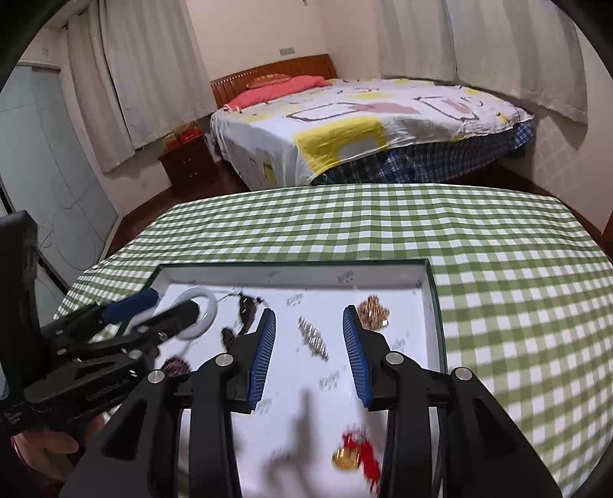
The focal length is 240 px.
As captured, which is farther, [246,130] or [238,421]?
[246,130]

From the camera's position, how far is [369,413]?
14.2cm

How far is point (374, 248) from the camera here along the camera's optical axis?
276 mm

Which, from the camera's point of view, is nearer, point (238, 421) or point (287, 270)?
point (238, 421)

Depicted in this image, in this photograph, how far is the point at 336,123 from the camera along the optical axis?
0.463m

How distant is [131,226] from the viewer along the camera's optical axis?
181.5 cm

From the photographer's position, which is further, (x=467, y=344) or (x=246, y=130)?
(x=246, y=130)

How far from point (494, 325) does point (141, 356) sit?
0.262 m

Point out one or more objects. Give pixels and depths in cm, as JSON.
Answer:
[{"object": "silvery brooch", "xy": [313, 339], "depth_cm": 20.0}]

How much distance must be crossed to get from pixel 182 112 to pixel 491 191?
241.6 centimetres

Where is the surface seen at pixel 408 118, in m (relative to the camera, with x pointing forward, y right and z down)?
(0.493, 0.255, -0.357)

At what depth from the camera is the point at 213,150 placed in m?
2.112

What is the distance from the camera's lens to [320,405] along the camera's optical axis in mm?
156

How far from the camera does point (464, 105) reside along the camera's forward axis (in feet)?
2.197

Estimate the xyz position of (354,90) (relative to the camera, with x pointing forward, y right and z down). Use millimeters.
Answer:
(1029, 243, -904)

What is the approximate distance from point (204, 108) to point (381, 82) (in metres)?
1.618

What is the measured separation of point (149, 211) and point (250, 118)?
5.602 feet

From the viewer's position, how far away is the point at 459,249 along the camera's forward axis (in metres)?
0.237
